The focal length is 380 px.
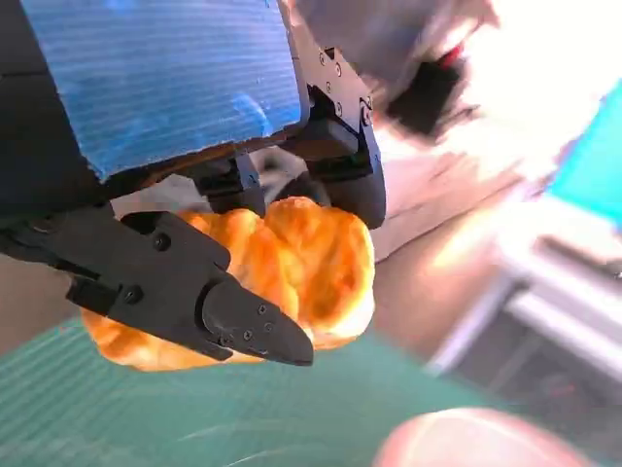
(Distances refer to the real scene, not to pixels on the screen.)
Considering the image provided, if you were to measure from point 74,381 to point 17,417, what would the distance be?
37 millimetres

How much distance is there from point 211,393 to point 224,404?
1.3 cm

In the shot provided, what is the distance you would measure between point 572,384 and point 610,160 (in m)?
0.630

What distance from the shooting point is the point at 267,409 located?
30.3 centimetres

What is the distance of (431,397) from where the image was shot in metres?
0.386

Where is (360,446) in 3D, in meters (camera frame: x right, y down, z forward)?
(0.041, 0.169, 0.306)

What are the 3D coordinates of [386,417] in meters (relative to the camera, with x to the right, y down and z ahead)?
(0.069, 0.163, 0.341)

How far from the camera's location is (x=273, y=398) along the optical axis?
0.314 meters

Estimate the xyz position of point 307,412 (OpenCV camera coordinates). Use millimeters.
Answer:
(-2, 146, 315)

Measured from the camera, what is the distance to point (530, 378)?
45.02 inches

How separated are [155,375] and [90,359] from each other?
4.9cm

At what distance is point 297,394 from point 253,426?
0.053 meters

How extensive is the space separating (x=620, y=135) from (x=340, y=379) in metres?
0.942

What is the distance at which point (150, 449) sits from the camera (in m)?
0.243

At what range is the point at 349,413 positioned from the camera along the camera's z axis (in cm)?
33.0

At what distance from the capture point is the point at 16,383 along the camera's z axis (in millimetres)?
247

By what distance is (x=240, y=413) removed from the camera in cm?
29.1

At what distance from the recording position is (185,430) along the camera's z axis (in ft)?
0.861
